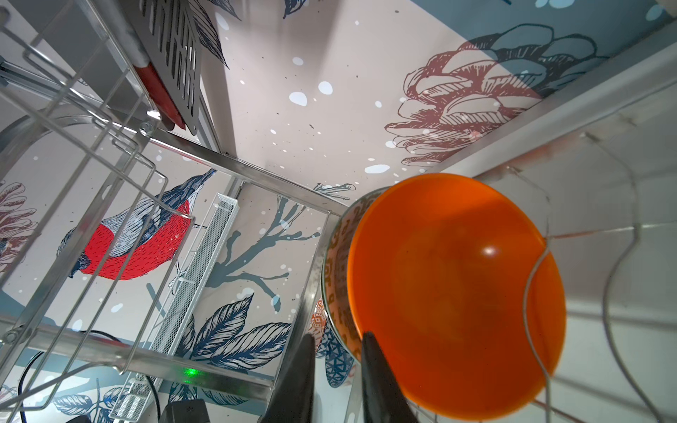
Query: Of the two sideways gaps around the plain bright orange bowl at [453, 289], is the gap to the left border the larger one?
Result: Yes.
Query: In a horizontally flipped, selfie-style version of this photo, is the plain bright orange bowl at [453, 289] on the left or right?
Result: Left.
